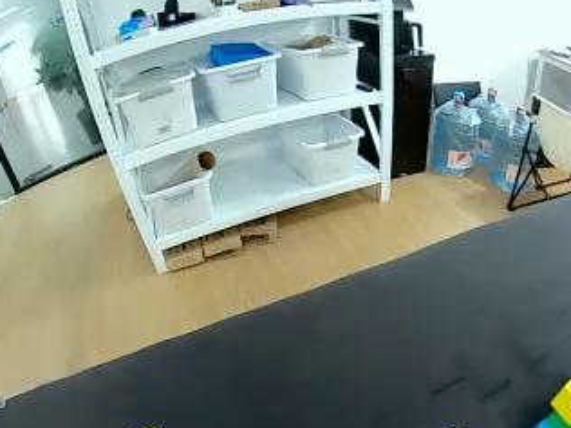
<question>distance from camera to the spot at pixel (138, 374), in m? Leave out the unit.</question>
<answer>0.38</answer>
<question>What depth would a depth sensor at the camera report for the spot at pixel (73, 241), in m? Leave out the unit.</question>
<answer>1.93</answer>
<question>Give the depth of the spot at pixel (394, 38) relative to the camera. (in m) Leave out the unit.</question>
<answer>1.72</answer>
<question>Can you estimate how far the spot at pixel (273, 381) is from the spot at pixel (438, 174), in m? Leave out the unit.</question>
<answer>1.94</answer>
